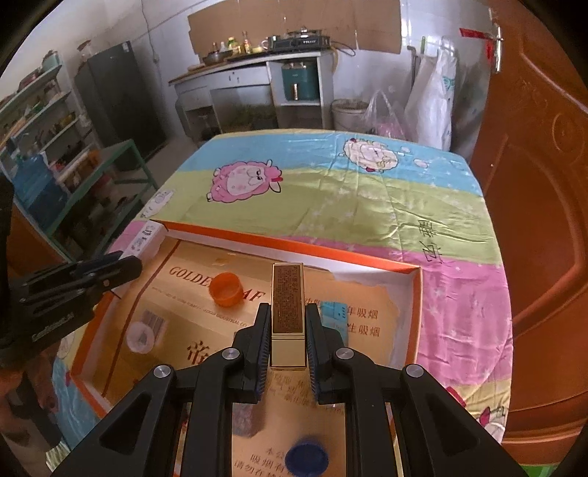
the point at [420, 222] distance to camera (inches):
9.0
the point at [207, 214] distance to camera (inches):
11.2
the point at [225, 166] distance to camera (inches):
14.0
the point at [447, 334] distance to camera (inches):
6.0
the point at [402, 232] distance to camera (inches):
8.8
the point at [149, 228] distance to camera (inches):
7.0
